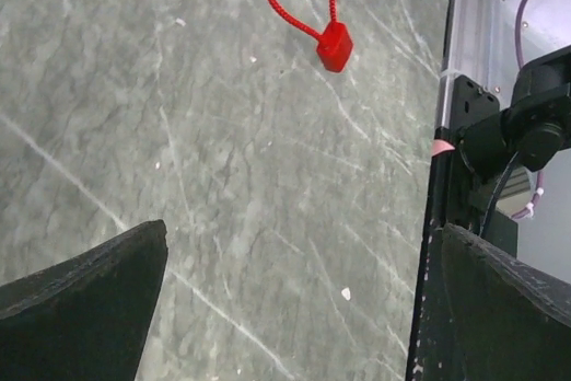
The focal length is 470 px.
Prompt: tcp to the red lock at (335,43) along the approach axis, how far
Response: 10.5 inches along the approach axis.

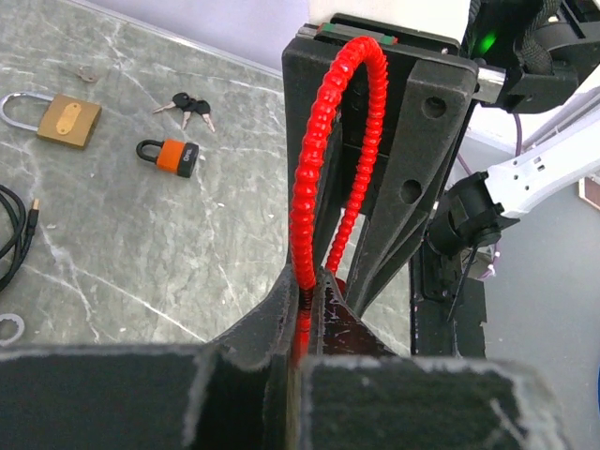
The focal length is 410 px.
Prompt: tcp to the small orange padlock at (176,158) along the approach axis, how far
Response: 12.0 inches along the approach axis.

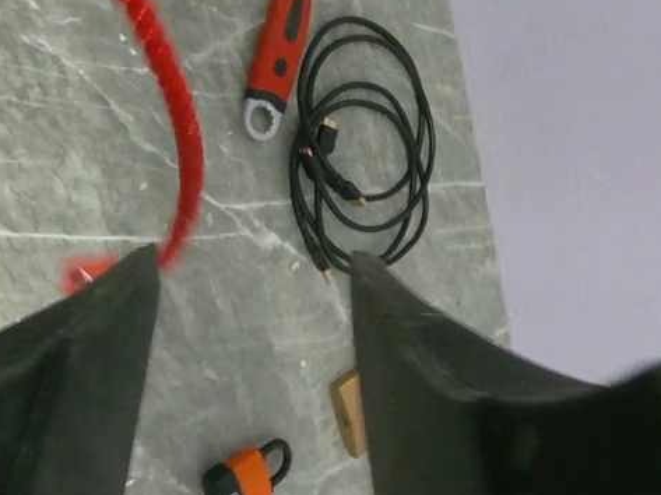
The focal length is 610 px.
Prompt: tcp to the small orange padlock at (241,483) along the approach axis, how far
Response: 1.1 inches along the approach axis.

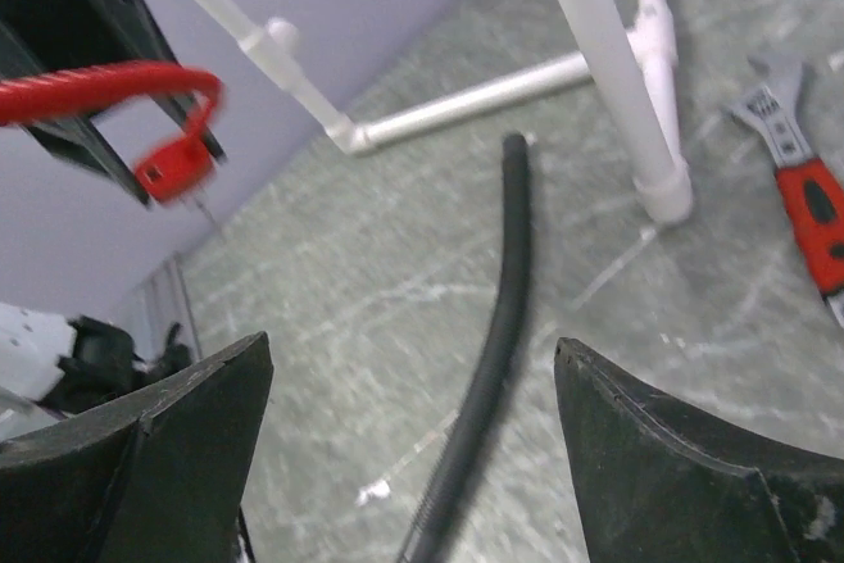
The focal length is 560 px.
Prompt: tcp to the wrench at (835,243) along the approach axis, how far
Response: 6.2 inches along the approach axis.

